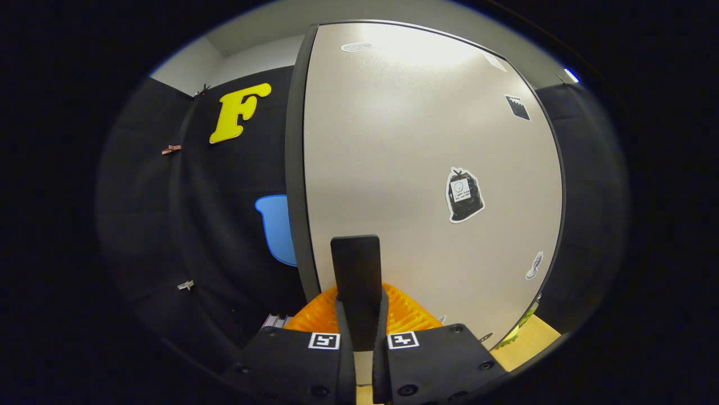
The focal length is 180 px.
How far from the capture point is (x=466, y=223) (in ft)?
0.497

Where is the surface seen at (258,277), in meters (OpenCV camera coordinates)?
(-0.386, 0.282, 0.554)

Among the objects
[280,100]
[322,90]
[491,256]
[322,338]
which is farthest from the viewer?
[280,100]

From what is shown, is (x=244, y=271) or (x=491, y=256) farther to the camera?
(x=244, y=271)

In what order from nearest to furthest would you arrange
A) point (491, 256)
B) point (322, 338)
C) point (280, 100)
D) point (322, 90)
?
point (322, 338) → point (322, 90) → point (491, 256) → point (280, 100)

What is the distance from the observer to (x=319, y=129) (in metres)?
0.131

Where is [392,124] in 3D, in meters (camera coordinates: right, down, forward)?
(0.024, -0.081, 0.135)

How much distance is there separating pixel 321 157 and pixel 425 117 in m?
0.099

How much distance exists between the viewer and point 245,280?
1.795 feet

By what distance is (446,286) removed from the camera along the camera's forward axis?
159 mm

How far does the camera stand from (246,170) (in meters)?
0.530

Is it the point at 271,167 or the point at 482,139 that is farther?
the point at 271,167

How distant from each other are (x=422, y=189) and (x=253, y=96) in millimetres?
775

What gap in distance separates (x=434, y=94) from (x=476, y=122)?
0.177ft

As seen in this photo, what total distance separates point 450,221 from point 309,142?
0.141 m

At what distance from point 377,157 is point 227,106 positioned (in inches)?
31.51

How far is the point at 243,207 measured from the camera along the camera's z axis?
538mm

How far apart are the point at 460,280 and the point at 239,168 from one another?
0.699 metres

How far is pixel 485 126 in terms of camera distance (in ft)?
0.469

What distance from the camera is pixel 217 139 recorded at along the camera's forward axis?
495 millimetres

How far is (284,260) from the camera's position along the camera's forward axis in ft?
1.773

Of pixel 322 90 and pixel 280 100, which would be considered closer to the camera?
pixel 322 90

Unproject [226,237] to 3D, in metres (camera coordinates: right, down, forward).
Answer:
(-0.501, 0.114, 0.529)
